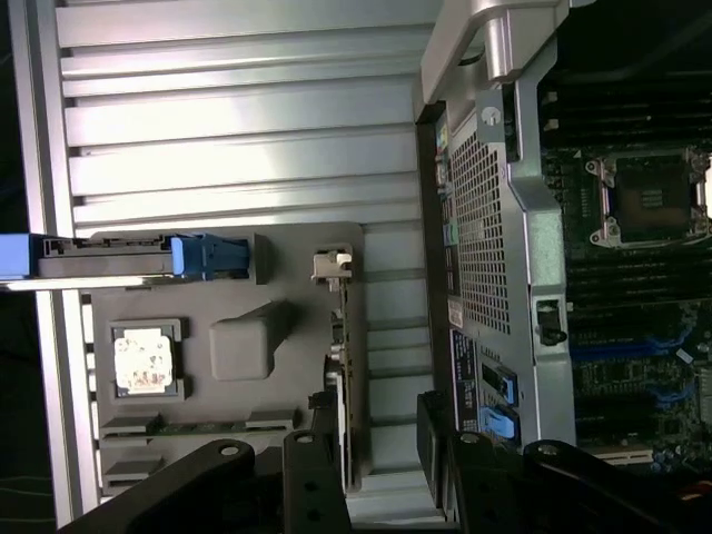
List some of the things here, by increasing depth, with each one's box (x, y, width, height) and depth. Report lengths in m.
1. silver computer case: [414, 0, 161, 445], 0.202 m
2. computer motherboard: [540, 83, 172, 390], 0.338 m

